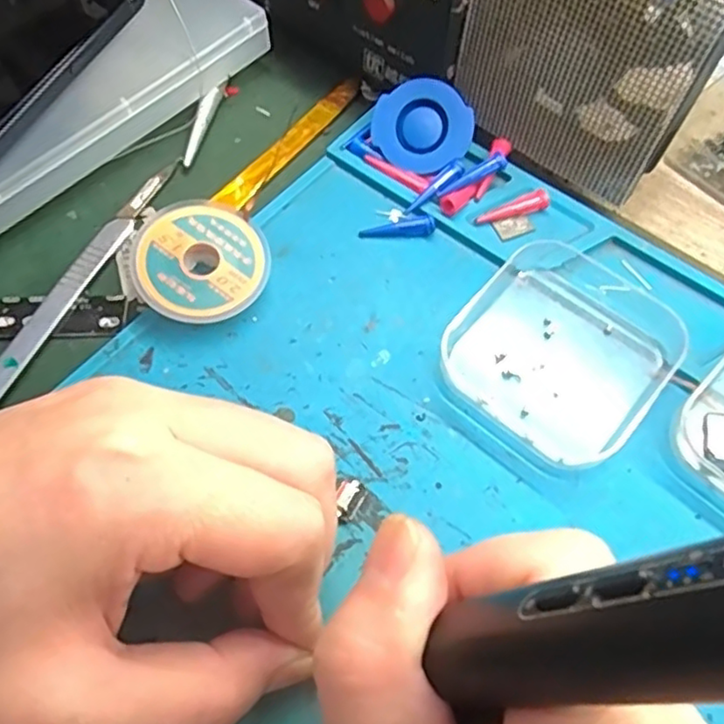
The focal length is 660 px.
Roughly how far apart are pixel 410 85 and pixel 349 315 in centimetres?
9.2

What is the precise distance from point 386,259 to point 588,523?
113 mm

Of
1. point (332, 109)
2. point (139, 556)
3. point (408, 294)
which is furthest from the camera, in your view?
point (332, 109)

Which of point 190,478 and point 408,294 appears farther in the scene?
point 408,294

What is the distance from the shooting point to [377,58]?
0.858 feet

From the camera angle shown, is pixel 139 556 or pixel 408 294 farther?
pixel 408 294

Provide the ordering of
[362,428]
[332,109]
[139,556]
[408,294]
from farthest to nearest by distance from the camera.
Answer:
1. [332,109]
2. [408,294]
3. [362,428]
4. [139,556]

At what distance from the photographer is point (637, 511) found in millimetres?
199

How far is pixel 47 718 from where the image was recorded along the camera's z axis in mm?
130

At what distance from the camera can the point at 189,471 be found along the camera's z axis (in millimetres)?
137

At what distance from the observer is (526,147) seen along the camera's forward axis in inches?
10.33

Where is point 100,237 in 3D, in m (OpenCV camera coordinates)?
(-0.096, -0.046, 0.242)

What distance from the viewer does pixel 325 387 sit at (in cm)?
21.7

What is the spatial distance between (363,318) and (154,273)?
0.236 feet

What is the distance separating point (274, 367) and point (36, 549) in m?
0.107

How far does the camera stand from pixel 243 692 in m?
0.150

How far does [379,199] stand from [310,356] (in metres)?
0.072

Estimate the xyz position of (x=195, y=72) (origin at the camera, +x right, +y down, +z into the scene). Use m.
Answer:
(-0.065, -0.113, 0.258)

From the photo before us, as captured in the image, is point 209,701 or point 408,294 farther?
point 408,294

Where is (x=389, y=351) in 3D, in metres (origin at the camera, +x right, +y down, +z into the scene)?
(0.009, -0.004, 0.224)

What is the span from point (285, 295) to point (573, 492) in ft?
0.381

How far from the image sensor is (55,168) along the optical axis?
0.786 feet

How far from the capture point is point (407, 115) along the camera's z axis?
25.2 cm
